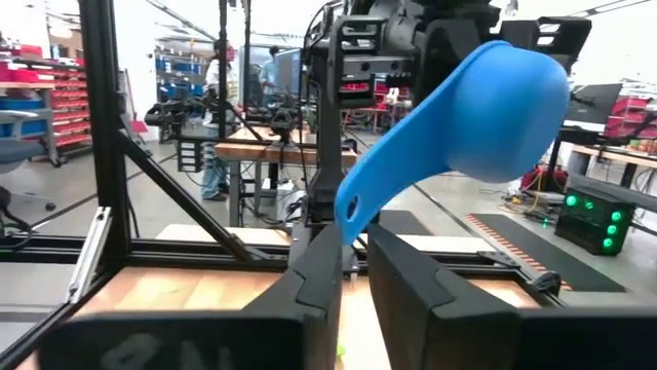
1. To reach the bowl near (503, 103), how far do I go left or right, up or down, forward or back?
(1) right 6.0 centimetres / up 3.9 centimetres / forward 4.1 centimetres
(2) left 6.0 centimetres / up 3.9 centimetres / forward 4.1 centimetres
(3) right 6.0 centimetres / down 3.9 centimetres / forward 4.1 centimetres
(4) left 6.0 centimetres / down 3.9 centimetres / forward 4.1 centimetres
1
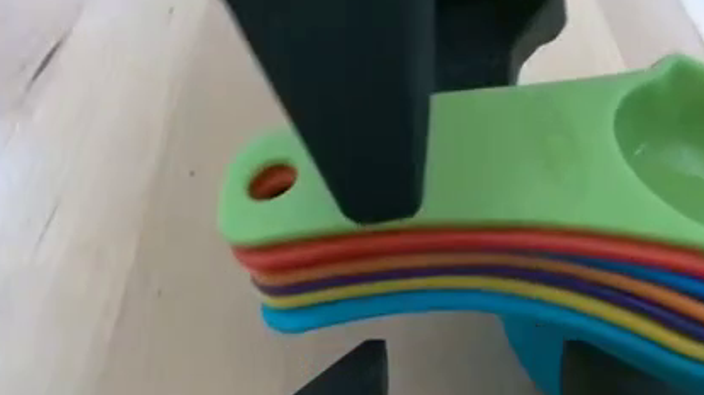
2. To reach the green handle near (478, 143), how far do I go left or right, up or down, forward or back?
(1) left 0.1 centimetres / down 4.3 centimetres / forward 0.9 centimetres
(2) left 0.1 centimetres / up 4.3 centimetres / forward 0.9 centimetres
2
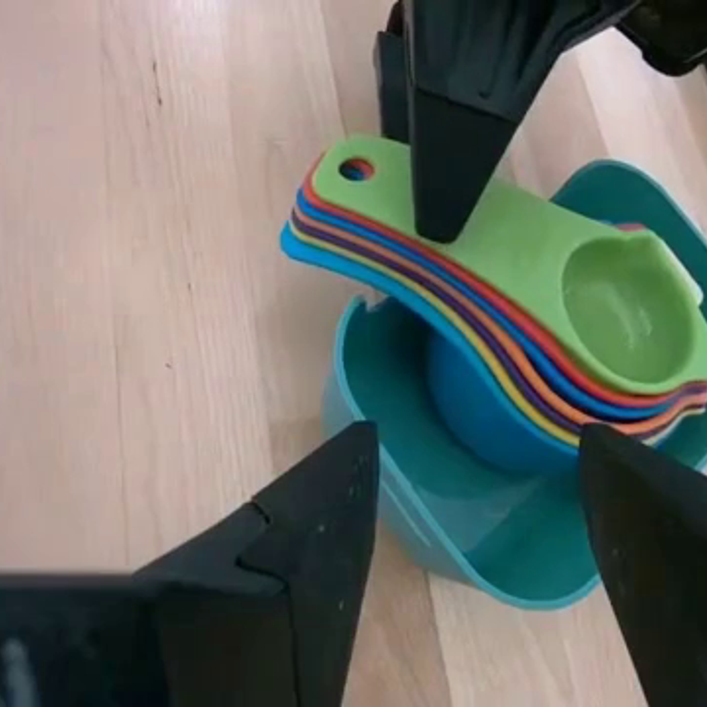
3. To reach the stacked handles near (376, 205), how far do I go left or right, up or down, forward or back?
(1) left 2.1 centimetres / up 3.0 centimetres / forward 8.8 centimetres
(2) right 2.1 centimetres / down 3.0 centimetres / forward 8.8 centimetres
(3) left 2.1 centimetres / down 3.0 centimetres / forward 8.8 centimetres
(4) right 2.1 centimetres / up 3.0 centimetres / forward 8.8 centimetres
1
